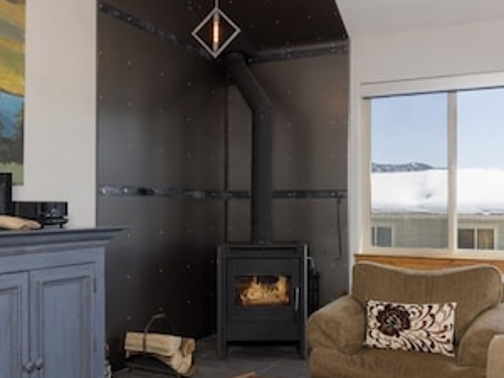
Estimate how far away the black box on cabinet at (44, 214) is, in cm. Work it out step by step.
Opposite edges: (13, 212), (68, 213)
Real span ~ 27.6 cm
Span in pixels = sqrt((68 - 13)**2 + (213 - 212)**2) = 55 px
Focal length ~ 560 px
Distance from the camera = focal length * real span / span in pixels = 560 * 27.6 / 55 = 281.0 cm
